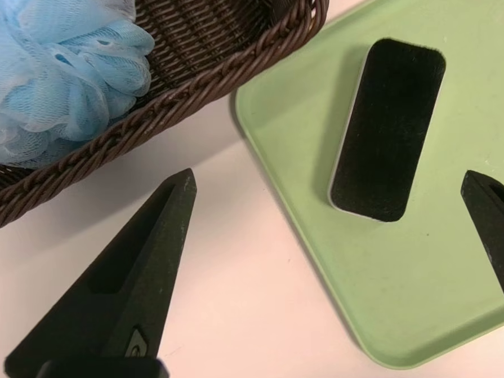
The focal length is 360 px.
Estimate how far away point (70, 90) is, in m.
0.207
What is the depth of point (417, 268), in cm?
29.1
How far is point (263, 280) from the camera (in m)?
0.303
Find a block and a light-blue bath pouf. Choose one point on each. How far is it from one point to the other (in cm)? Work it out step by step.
Block: at (387, 130), depth ≈ 25.8 cm
Light-blue bath pouf: at (27, 73), depth ≈ 19.3 cm
Gap in the image plane ≈ 20.9 cm
Depth gap = 25.8 - 19.3 = 6.5 cm
Straight-line distance = √(gap in the image plane² + depth gap²) = √(20.9² + 6.5²) = 21.9 cm
